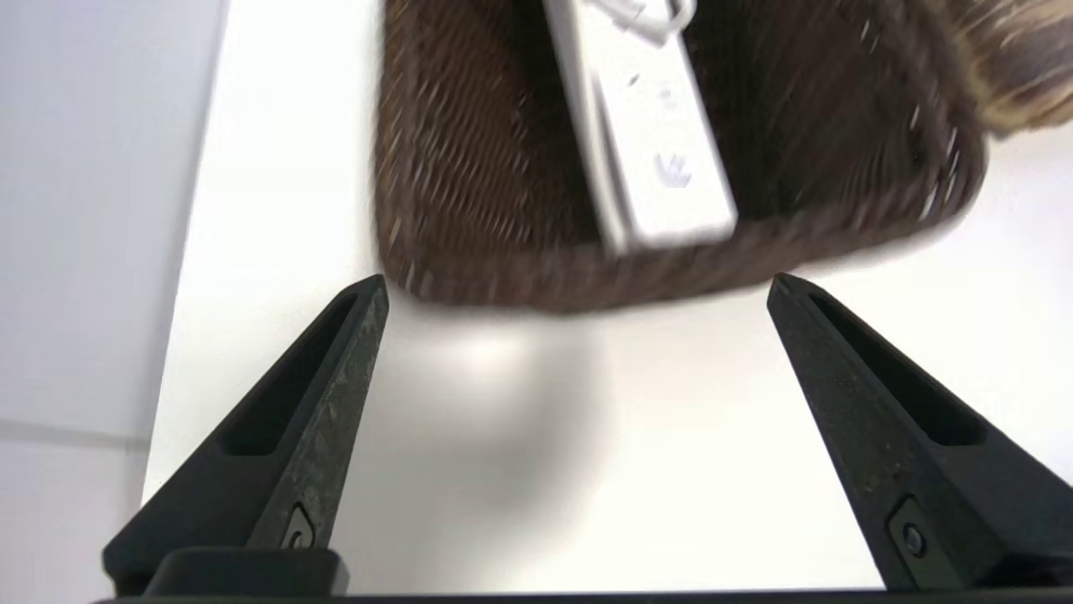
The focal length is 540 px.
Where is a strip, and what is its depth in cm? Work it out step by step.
Location: (650, 143)
Opposite edges: (575, 131), (703, 106)
Size in pixels = √((703 − 575)² + (131 − 106)²) = 130 px
True size ≈ 5.8 cm
Depth = focal length × true size / size in pixels = 540 × 5.8 / 130 = 24.1 cm
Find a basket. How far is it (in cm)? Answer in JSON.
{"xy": [469, 169], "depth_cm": 25.9}
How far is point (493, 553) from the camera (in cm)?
26.1
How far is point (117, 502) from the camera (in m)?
0.309
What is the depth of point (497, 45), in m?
0.319
